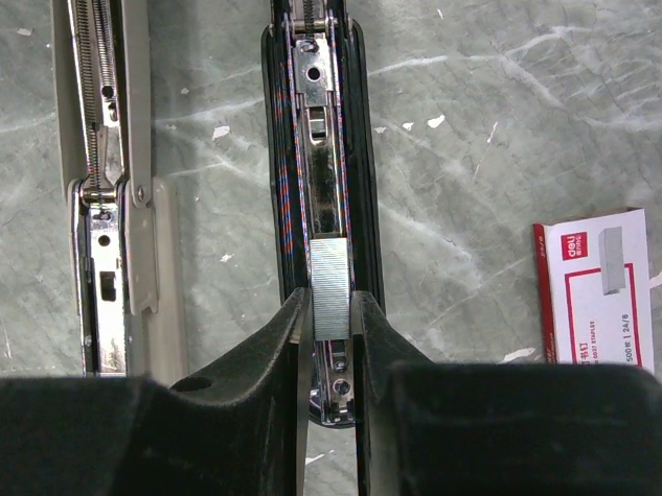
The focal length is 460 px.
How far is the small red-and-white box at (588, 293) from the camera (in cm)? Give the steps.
True size ≈ 4.1 cm
Edge pixels: (541, 297), (649, 289)
Size in pixels = sqrt((649 - 541)^2 + (297 - 289)^2) = 108 px
Distance from the camera = focal length * true size / size in pixels = 460 * 4.1 / 108 = 17.5 cm
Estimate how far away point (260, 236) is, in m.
0.179
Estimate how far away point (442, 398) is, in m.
0.032
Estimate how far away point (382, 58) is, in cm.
17.1
